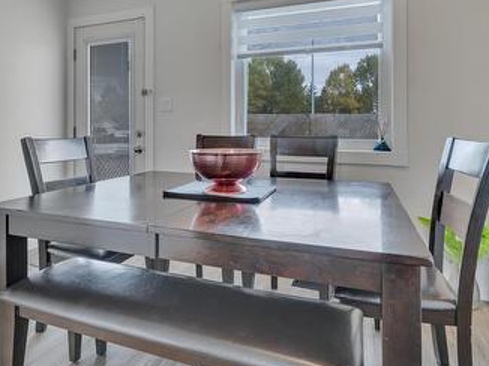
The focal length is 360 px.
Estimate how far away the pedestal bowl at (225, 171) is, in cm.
129.9
